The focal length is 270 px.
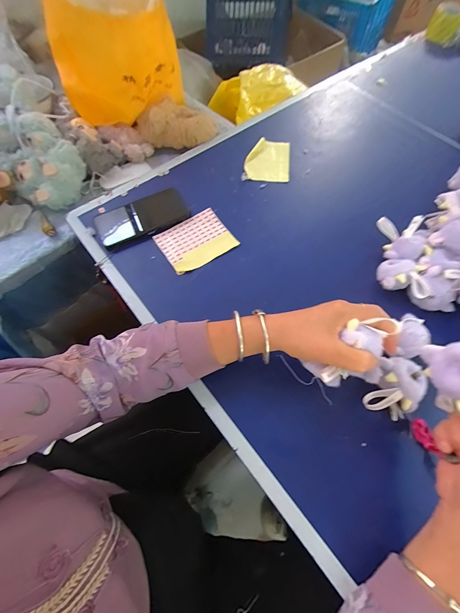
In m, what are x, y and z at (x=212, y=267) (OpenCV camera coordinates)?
(-0.030, -0.066, 0.464)

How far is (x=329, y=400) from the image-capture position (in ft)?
1.21

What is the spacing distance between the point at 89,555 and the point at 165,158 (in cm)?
65.4

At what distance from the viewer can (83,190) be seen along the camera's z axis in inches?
22.02

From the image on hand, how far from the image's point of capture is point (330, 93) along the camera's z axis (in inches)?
26.46

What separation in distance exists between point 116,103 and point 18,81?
174 mm

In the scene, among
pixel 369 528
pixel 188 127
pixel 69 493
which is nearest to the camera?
pixel 69 493

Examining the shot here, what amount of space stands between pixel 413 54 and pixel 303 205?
68.5 centimetres

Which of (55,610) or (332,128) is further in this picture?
(332,128)

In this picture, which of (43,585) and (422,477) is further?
(422,477)

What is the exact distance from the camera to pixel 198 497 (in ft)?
2.50

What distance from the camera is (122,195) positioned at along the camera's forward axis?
529 millimetres

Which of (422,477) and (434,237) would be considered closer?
(422,477)

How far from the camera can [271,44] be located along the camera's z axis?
1156 millimetres

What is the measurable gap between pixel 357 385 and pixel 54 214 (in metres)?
0.60

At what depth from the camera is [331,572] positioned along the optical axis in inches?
11.35

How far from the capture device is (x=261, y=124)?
0.61 metres

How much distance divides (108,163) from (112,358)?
1.465 feet

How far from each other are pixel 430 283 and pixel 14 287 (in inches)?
27.44

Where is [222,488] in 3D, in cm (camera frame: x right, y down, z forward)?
(-2.3, 52.4, 78.0)

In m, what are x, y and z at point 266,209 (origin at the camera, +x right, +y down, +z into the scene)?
(0.070, -0.185, 0.519)

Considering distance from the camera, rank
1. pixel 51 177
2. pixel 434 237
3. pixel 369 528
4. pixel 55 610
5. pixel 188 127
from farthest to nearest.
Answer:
pixel 188 127
pixel 51 177
pixel 434 237
pixel 369 528
pixel 55 610

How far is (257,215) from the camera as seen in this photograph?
51.4 cm
